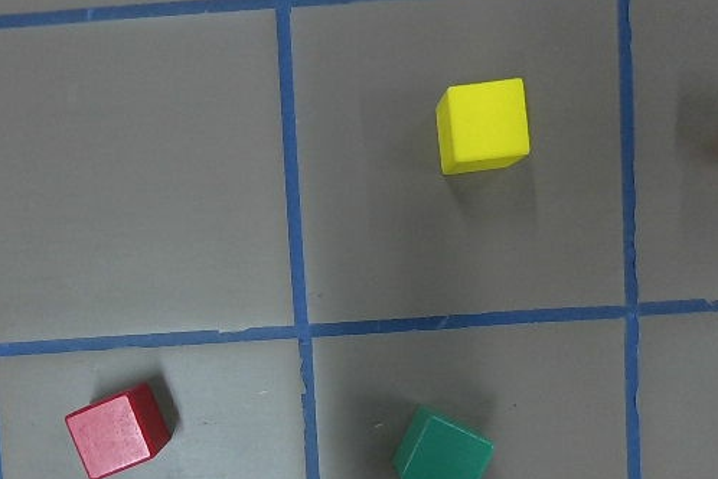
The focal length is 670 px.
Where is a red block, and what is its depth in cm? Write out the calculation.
Position in the image: (118, 433)
Edges: (78, 449), (161, 414)
Size in pixels = √((161 − 78)² + (449 − 414)²) = 90 px
Actual size ≈ 6.2 cm
Distance from the camera = focal length × actual size / size in pixels = 670 × 6.2 / 90 = 46.2 cm
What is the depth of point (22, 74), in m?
0.487
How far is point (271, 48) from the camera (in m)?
0.482
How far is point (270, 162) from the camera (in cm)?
48.8
